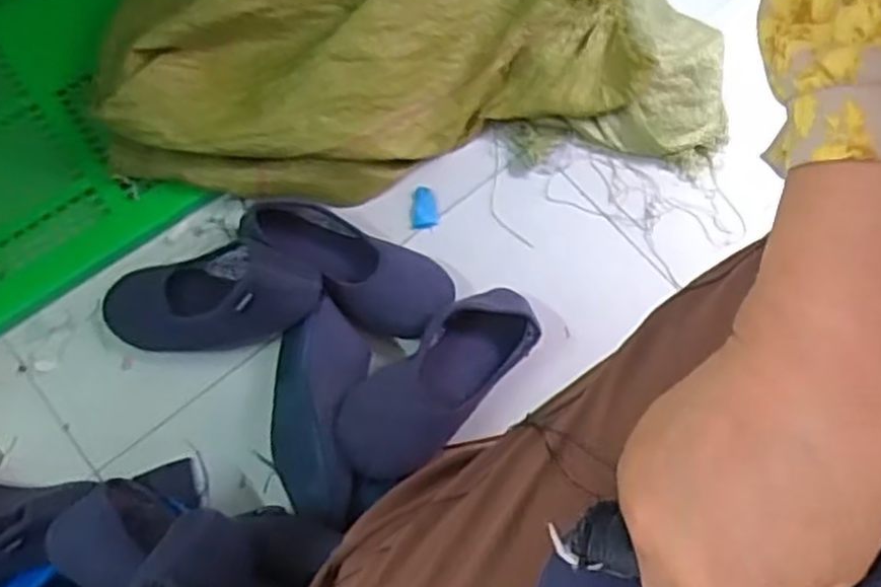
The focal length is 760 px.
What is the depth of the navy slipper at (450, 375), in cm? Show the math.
Edge pixels: (346, 461), (529, 305)
Physical size parallel to the image plane ≈ 23.9 cm
Size in pixels = √((529 − 346)² + (461 − 305)²) = 240 px
Distance = focal length × physical size ÷ size in pixels = 760 × 23.9 ÷ 240 = 75.7 cm
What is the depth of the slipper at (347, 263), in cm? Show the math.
Edge pixels: (243, 217), (445, 313)
Physical size parallel to the image plane ≈ 24.6 cm
Size in pixels = √((445 − 243)² + (313 − 217)²) = 224 px
Distance = focal length × physical size ÷ size in pixels = 760 × 24.6 ÷ 224 = 83.5 cm
